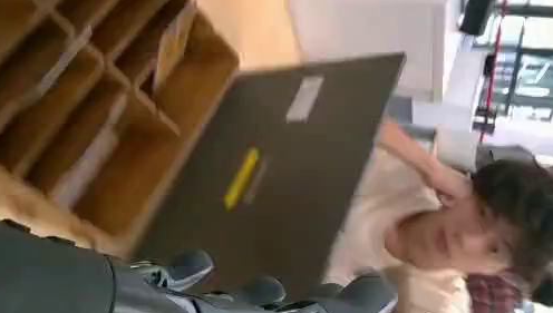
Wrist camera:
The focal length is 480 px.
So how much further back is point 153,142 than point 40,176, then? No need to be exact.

Around 7 cm.

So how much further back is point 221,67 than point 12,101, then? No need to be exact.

Around 14 cm.

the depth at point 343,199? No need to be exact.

Around 45 cm.

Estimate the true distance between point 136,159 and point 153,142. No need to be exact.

Around 2 cm.

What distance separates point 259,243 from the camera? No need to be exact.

Around 47 cm.

